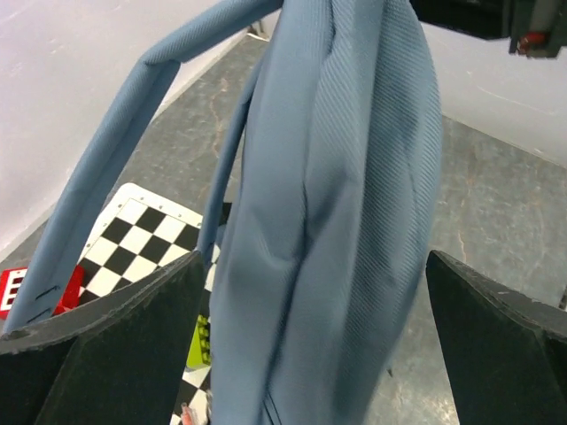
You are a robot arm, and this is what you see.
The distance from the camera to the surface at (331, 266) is 112 millimetres.
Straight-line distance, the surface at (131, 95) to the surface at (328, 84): 111 millimetres.
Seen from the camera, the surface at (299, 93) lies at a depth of 113 millimetres.
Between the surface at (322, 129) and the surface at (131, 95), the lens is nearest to the surface at (322, 129).
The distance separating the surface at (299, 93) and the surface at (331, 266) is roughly 52 millimetres.
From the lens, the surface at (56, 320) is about 87 millimetres away.
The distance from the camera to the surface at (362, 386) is 123 millimetres.
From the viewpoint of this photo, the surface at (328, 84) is 105 millimetres away.
